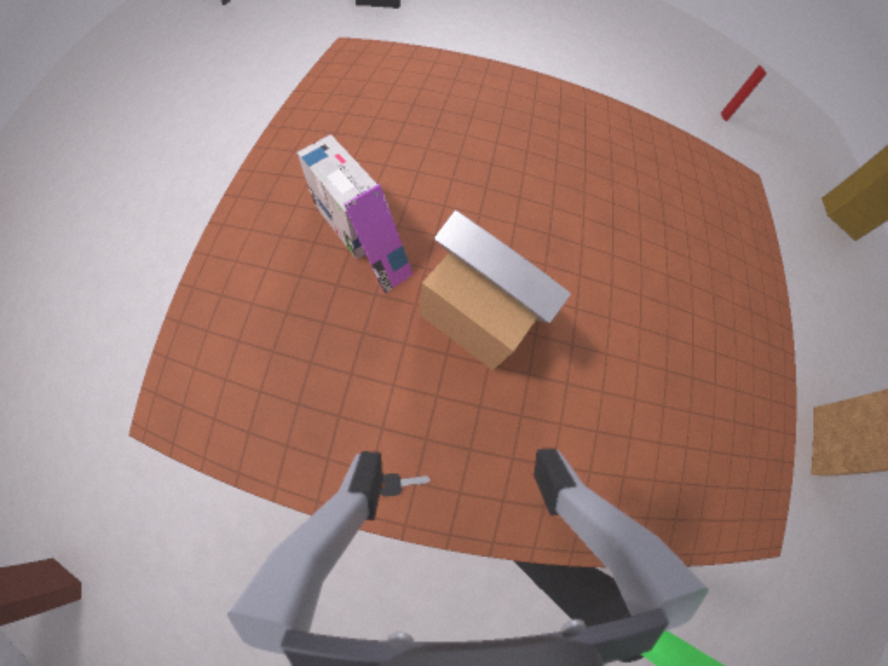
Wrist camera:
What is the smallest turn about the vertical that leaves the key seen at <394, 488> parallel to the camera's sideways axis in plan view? 9°
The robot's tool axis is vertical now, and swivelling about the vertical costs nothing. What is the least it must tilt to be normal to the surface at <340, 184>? 0°
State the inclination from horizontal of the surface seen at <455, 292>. 1°
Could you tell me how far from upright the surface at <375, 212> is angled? 28°
